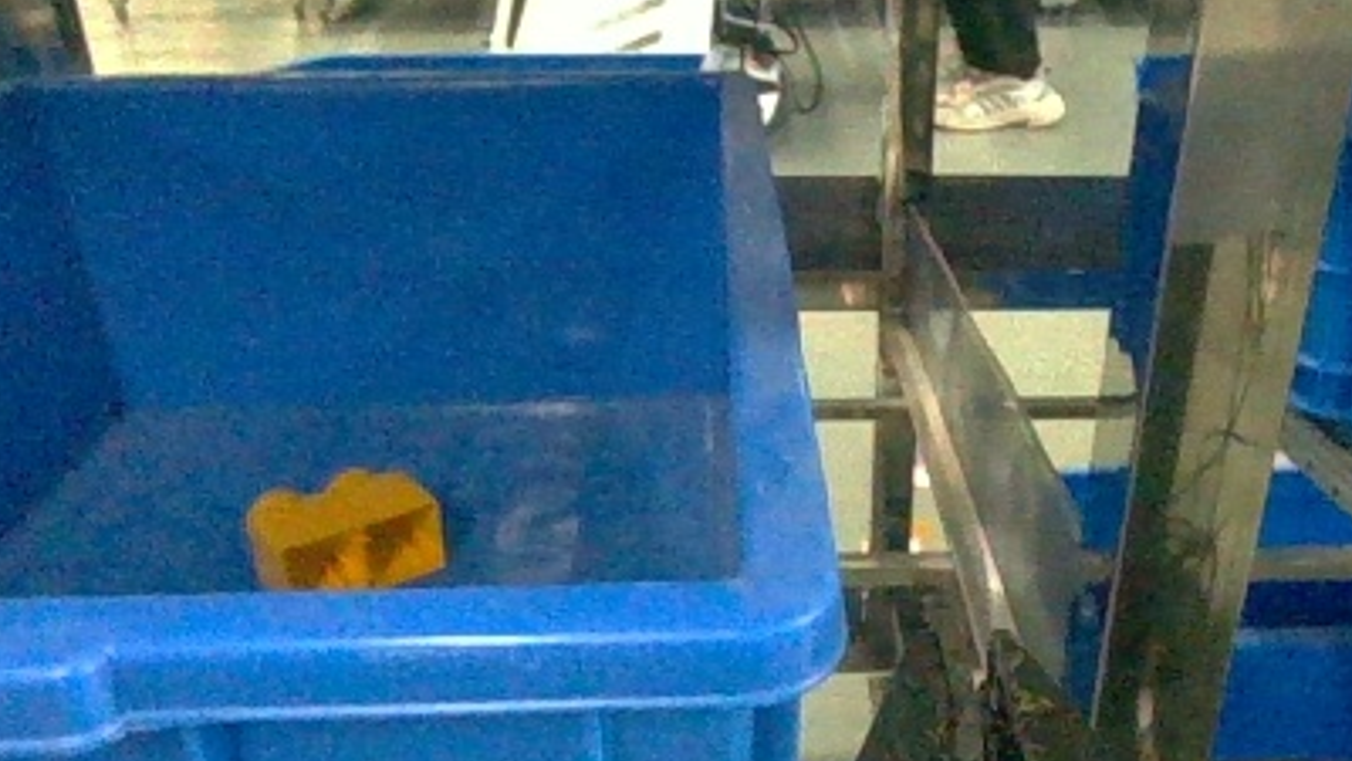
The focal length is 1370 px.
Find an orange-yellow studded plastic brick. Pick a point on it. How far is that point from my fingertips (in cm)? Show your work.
Where the fingertips would meet: pixel (959, 689), depth ≈ 10.0 cm
Orange-yellow studded plastic brick: pixel (346, 529), depth ≈ 52.2 cm
Forward = object depth - fingertip depth = 52.2 - 10.0 = 42.2 cm
Right of the fingertips ≈ -19.7 cm
Down from the fingertips ≈ 3.4 cm
Total distance = √(forward² + right² + down²) = √(42.2² + (-19.7)² + 3.4²) = 46.7 cm
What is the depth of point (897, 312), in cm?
107.0
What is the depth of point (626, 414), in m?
0.690
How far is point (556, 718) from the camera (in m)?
0.226
